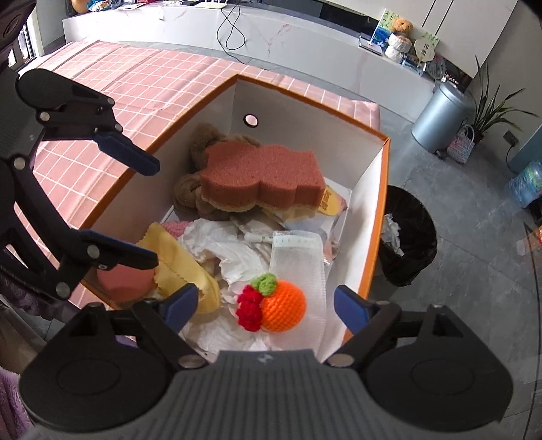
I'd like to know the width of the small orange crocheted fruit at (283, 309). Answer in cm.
roughly 4.3 centimeters
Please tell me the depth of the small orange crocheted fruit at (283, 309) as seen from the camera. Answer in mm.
roughly 193 millimeters
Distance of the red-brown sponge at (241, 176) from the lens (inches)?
roughly 9.0 inches
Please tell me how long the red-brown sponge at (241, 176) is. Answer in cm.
roughly 11.7 centimeters
